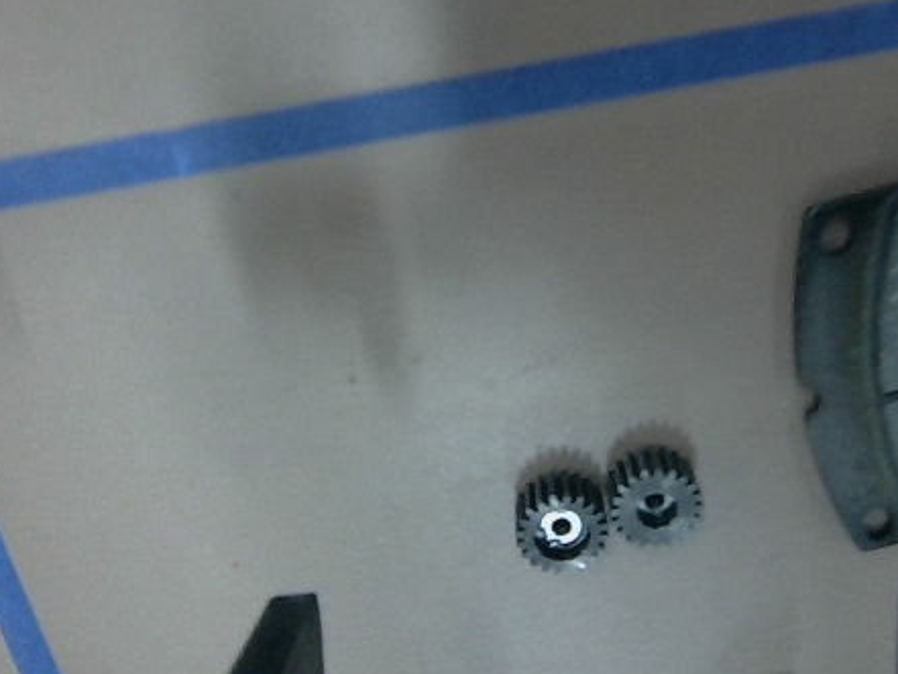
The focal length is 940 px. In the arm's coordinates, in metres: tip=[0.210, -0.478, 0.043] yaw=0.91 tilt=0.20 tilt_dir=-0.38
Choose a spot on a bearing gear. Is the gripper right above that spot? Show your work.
Bearing gear: at (654, 499)
Spot straight below the gripper: (569, 435)
Offset right in the picture ≈ 0.019 m
Offset up in the picture ≈ -0.015 m
Picture right, in the arm's axes = (cos(yaw), sin(yaw)) = (cos(0.91), sin(0.91)) = (0.614, 0.790)
Picture up, in the arm's axes = (-sin(yaw), cos(yaw)) = (-0.790, 0.614)
Move = offset right × picture right + offset up × picture up = 0.019 × (0.614, 0.790) + (-0.015) × (-0.790, 0.614) = (0.024, 0.006) m
Target = tip + move = (0.210, -0.478) + (0.024, 0.006) = (0.234, -0.472) m
Length of the move = √(0.024² + 0.006²) = 0.025 m
Lined up (within 0.02 m)? 0.025 ≥ 0.02, so no
